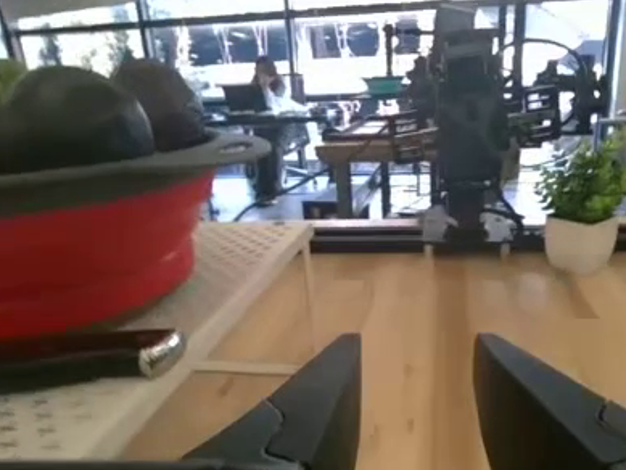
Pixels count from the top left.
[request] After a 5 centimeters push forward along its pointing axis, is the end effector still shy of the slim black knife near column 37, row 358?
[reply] Yes
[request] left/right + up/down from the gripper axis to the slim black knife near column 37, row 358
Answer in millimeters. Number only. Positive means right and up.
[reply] (-145, -49)
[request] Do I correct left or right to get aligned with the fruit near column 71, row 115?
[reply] left
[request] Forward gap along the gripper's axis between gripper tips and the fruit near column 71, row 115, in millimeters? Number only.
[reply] 110
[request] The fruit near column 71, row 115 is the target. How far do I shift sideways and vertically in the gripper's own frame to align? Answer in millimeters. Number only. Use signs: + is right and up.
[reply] (-129, 42)
